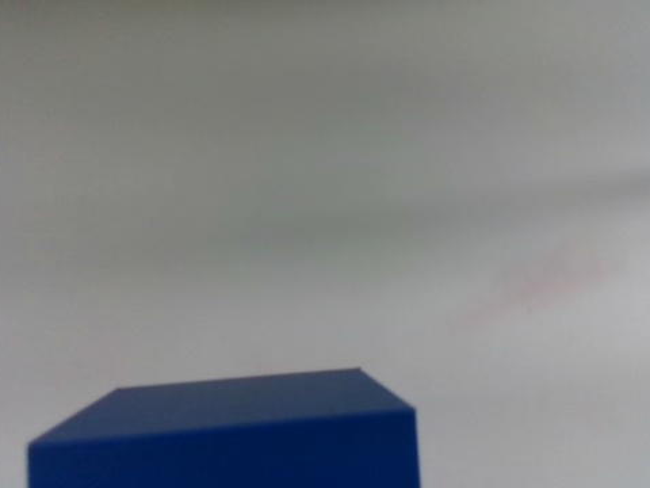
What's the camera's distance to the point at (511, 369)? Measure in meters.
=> 0.347 m.
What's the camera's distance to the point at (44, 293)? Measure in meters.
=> 0.349 m.
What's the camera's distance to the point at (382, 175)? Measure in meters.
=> 0.374 m.
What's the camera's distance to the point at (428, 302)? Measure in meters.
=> 0.355 m.
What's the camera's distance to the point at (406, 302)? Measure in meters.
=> 0.355 m.
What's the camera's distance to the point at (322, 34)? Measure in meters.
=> 0.398 m.
